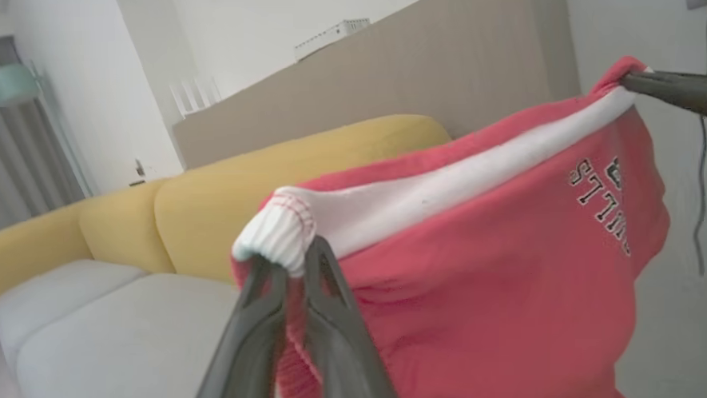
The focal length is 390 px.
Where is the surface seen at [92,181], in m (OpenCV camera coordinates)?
(-1.991, -0.140, 2.733)

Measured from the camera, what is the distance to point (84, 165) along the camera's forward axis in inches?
106.57

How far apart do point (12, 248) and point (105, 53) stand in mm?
1272

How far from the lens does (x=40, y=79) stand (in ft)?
8.645

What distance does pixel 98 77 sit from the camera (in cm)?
199.4

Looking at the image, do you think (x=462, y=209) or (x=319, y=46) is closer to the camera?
(x=462, y=209)

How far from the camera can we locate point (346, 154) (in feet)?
2.651

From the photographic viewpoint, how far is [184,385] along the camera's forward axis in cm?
62.9

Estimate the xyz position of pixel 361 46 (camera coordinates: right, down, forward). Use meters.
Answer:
(0.017, -0.387, 1.027)

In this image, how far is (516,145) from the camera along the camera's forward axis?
0.650ft

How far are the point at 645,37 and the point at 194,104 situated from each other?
5.386ft

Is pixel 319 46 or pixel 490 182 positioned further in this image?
pixel 319 46

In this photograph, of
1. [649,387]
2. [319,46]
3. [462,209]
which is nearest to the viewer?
[462,209]

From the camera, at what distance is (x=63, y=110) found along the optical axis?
2566mm

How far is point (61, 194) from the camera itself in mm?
2892

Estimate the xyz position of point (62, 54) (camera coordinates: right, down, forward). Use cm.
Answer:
(-179.2, -90.7, 219.9)

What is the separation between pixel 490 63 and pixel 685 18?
0.407 meters

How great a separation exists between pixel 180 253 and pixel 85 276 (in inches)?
26.88

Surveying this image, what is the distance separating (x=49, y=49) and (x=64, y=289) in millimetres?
1733

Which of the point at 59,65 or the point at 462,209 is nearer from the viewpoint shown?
the point at 462,209

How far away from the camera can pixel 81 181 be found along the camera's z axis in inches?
114.37

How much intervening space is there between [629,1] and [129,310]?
1465mm

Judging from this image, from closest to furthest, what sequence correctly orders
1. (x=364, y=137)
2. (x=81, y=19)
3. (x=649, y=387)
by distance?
(x=649, y=387), (x=364, y=137), (x=81, y=19)
